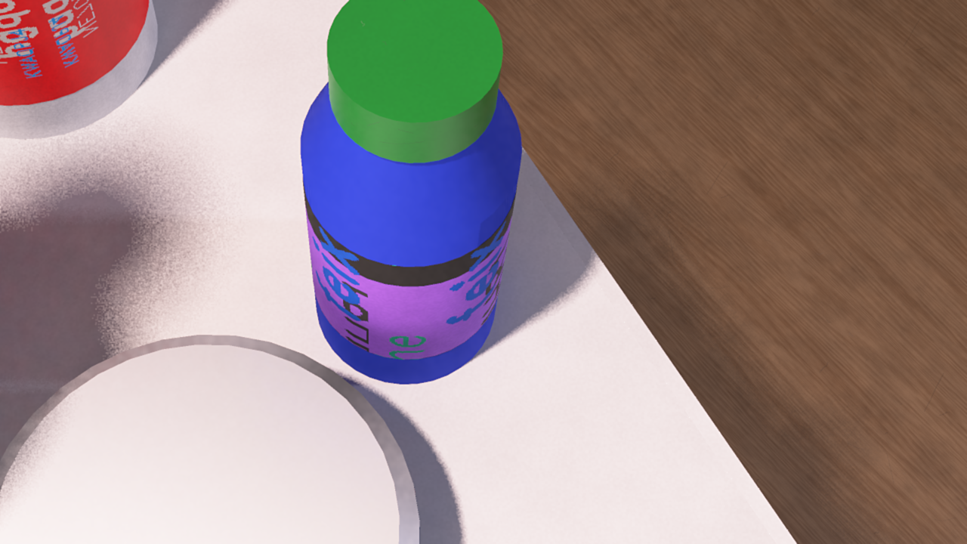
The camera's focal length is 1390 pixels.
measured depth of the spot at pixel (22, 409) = 12.2 in
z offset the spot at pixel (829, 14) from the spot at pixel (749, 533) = 67.6 in
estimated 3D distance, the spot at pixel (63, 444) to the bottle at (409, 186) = 3.4 in
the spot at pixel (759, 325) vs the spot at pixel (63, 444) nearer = the spot at pixel (63, 444)
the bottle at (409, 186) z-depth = 9.7 in
